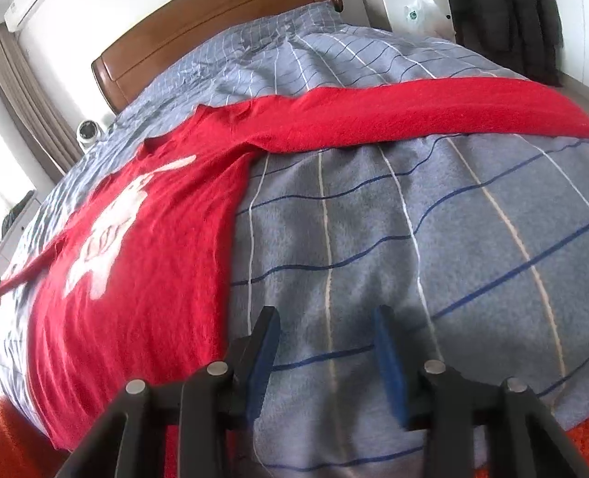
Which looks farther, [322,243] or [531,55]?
[531,55]

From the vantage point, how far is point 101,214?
1.120 ft

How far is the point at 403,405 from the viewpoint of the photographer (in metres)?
0.062

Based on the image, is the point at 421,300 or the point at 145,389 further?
the point at 421,300

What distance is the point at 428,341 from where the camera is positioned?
0.099 m

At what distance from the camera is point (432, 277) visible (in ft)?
0.375

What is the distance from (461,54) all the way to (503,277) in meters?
0.321

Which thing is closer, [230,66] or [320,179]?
[320,179]

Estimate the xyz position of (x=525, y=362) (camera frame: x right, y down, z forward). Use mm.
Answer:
(84, 46, 71)

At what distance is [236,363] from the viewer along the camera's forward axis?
8.4cm

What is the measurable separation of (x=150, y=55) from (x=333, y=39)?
1.840m

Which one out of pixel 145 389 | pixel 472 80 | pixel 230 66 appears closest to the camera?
pixel 145 389

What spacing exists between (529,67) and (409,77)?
1.823 metres

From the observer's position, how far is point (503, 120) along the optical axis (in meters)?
0.140

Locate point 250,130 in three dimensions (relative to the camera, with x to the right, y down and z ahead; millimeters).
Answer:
(-52, -123, 303)

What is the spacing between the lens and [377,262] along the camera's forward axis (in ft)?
0.460

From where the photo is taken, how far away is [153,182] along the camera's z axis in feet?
1.029

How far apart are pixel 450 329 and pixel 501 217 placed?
2.36 inches

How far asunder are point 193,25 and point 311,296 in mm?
2115

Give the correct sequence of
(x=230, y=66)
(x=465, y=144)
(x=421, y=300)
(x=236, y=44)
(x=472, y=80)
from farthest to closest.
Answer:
(x=236, y=44) > (x=230, y=66) > (x=472, y=80) > (x=465, y=144) > (x=421, y=300)

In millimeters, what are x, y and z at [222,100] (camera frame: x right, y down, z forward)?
(-140, -260, 480)

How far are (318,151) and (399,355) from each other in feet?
0.590

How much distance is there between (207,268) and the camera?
0.562 ft
